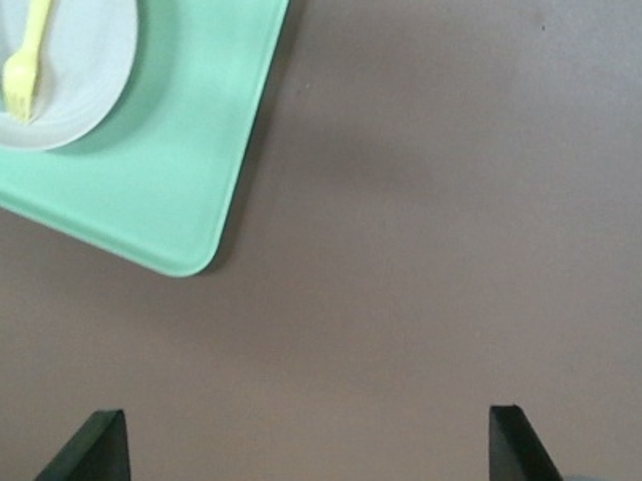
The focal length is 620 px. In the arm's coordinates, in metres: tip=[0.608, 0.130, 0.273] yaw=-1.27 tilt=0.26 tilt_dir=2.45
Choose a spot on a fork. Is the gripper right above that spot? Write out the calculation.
Fork: pixel (19, 76)
Going straight down, the gripper lands at: (416, 180)
Gap right in the image ~ -0.283 m
Gap up in the image ~ 0.073 m
Image right, in the arm's axes = (cos(yaw), sin(yaw)) = (cos(-1.27), sin(-1.27)) = (0.296, -0.955)
Image up, in the arm's axes = (-sin(yaw), cos(yaw)) = (0.955, 0.296)
Move = gap right * image right + gap up * image up = -0.283 * (0.296, -0.955) + 0.073 * (0.955, 0.296) = (-0.014, 0.292) m
New position = tip + move = (0.608, 0.130) + (-0.014, 0.292) = (0.594, 0.422) m
Distance to move = sqrt((-0.014)**2 + 0.292**2) = 0.292 m
Lined up (within 0.02 m)? 0.292 >= 0.02, so no
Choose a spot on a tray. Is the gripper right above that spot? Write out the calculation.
Tray: pixel (143, 188)
Going straight down, the gripper lands at: (416, 180)
Gap right in the image ~ -0.203 m
Gap up in the image ~ -0.010 m
Image right, in the arm's axes = (cos(yaw), sin(yaw)) = (cos(-1.27), sin(-1.27)) = (0.296, -0.955)
Image up, in the arm's axes = (-sin(yaw), cos(yaw)) = (0.955, 0.296)
Move = gap right * image right + gap up * image up = -0.203 * (0.296, -0.955) + (-0.010) * (0.955, 0.296) = (-0.070, 0.191) m
New position = tip + move = (0.608, 0.130) + (-0.070, 0.191) = (0.538, 0.321) m
Distance to move = sqrt((-0.070)**2 + 0.191**2) = 0.203 m
Lined up (within 0.02 m)? 0.203 >= 0.02, so no
